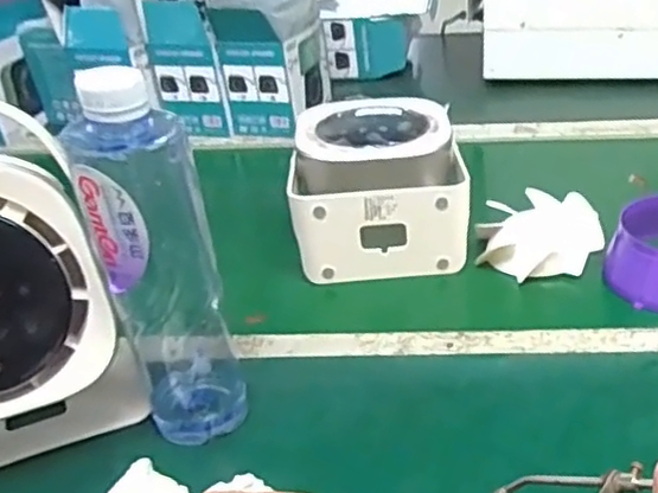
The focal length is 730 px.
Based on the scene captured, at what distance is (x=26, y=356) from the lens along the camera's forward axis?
1.476ft

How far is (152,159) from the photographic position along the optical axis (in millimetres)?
397

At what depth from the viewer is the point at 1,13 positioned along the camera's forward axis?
40.87 inches

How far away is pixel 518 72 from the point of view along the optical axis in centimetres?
104.7

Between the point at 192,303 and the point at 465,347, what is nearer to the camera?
the point at 192,303

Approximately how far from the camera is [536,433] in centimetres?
44.7

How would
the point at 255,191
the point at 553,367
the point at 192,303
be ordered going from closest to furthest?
the point at 192,303 → the point at 553,367 → the point at 255,191

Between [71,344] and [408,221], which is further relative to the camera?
[408,221]

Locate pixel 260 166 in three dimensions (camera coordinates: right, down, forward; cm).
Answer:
(-8.2, -9.7, 100.0)

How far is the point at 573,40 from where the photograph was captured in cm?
100.5

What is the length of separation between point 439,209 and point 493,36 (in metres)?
0.49

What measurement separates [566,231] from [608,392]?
20.4 cm

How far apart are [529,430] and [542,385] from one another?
0.05 m

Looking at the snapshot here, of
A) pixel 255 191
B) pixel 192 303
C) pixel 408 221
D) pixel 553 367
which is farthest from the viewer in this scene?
pixel 255 191

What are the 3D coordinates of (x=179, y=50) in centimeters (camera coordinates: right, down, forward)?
(-17.0, -22.6, 96.8)

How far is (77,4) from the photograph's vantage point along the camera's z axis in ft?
3.18

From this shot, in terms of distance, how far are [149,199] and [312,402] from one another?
17.2cm

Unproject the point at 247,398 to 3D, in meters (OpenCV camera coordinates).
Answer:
(-0.055, 0.107, 0.506)

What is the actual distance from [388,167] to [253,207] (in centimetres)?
38.6

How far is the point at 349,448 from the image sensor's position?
0.45 metres

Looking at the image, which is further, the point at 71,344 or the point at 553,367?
the point at 553,367

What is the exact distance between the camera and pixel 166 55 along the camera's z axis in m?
0.95

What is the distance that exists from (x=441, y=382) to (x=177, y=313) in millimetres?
182
